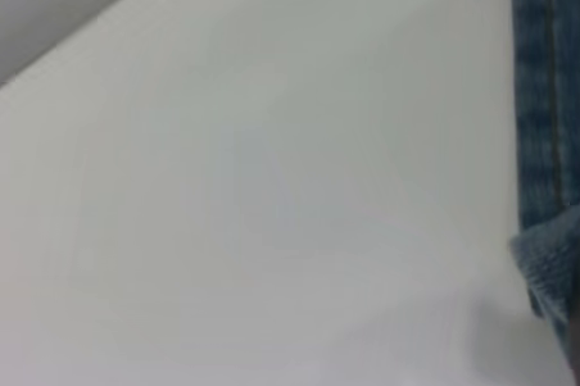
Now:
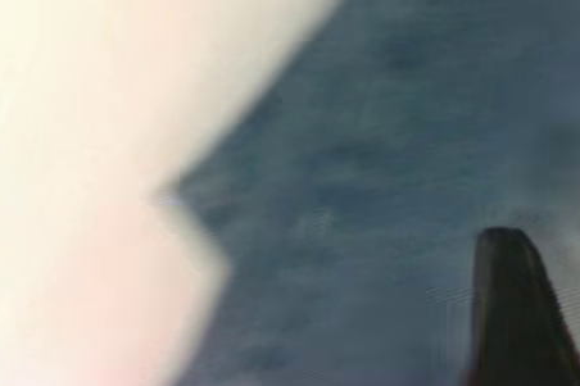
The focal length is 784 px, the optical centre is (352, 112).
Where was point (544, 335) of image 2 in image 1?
on the gripper
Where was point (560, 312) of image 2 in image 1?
on the gripper
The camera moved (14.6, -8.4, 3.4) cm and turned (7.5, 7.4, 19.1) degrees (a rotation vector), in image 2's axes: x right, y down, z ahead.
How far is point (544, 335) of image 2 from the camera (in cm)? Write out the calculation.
Same point in image 1: it moves with the camera, so can't triangulate
Estimated depth: about 9.2 cm
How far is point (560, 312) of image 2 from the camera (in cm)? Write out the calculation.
Same point in image 1: it moves with the camera, so can't triangulate
Estimated depth: about 9.8 cm
